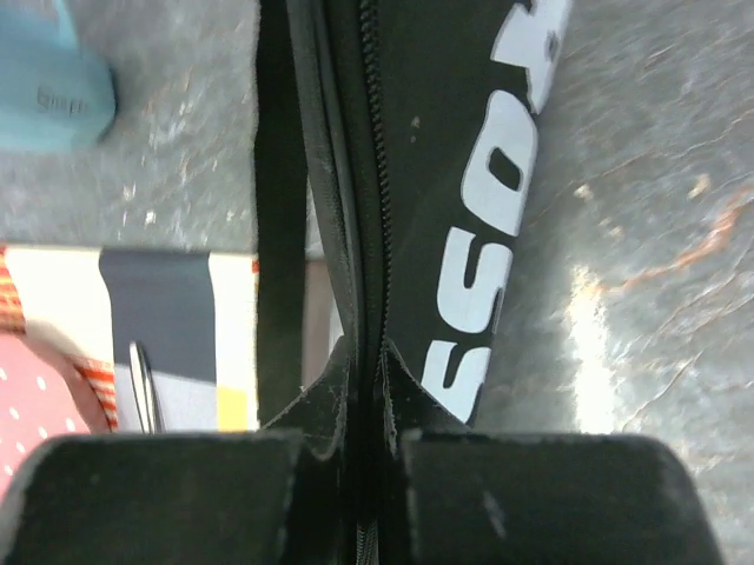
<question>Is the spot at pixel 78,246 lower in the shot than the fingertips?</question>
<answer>No</answer>
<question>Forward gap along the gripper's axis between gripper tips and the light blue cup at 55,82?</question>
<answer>173 millimeters</answer>
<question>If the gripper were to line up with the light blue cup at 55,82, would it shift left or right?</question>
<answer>Left</answer>
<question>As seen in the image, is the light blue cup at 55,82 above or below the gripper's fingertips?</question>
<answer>Above</answer>
